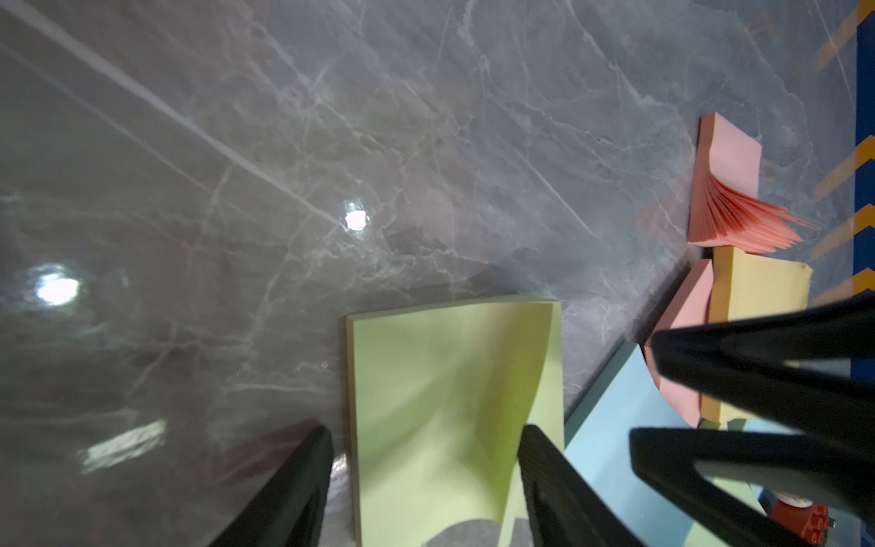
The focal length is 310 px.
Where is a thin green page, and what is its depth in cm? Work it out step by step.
Position in the image: (457, 369)
Edge pixels: (351, 425), (562, 420)
Size in pixels = √((562 − 351)² + (425 − 420)²) = 211 px
Real size ≈ 7.5 cm
Depth = focal length × real size / size in pixels = 310 × 7.5 / 211 = 11.0 cm
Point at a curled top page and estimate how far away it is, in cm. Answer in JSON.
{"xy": [730, 219], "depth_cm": 18.0}
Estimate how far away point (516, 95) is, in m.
0.128
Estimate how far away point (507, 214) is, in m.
0.129
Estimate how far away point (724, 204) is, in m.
0.183
